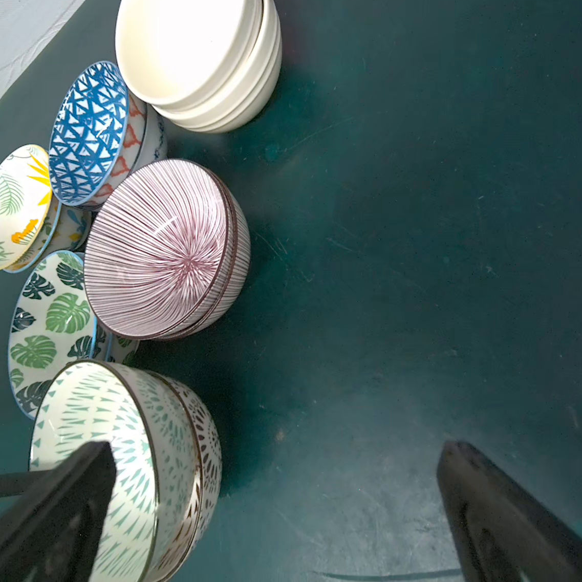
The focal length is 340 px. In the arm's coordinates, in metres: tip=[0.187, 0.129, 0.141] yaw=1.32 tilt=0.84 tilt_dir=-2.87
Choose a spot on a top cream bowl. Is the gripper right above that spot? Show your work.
Top cream bowl: pixel (184, 28)
Spot straight below the gripper: (372, 408)
Error right in the image ≈ -0.112 m
Error up in the image ≈ 0.260 m
Image right, in the arm's axes = (cos(yaw), sin(yaw)) = (cos(1.32), sin(1.32)) = (0.248, 0.969)
Image up, in the arm's axes = (-sin(yaw), cos(yaw)) = (-0.969, 0.248)
Move = error right * image right + error up * image up = -0.112 * (0.248, 0.969) + 0.260 * (-0.969, 0.248) = (-0.280, -0.044) m
Goal = tip + move = (0.187, 0.129) + (-0.280, -0.044) = (-0.093, 0.085) m
Distance to move = sqrt((-0.280)^2 + (-0.044)^2) = 0.283 m
Lined up (within 0.02 m)? 0.283 >= 0.02, so no
